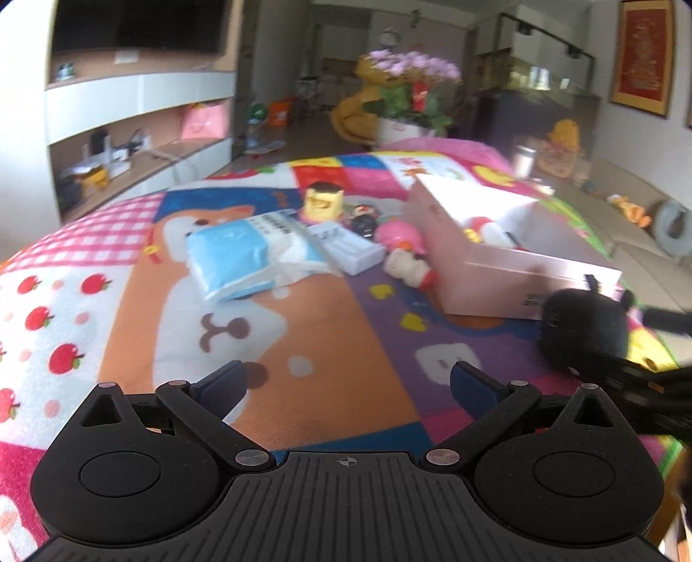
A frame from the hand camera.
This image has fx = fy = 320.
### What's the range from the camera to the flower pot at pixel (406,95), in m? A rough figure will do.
Approximately 1.13 m.

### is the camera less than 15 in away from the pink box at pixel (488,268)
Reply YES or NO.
YES.

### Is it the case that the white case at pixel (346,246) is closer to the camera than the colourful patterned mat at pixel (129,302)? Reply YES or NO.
NO.

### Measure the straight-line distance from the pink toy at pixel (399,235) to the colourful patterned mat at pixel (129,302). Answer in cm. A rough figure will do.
Approximately 24 cm.

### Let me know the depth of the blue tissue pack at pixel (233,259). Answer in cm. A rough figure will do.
Approximately 22 cm.

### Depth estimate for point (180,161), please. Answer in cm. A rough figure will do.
Approximately 147 cm.

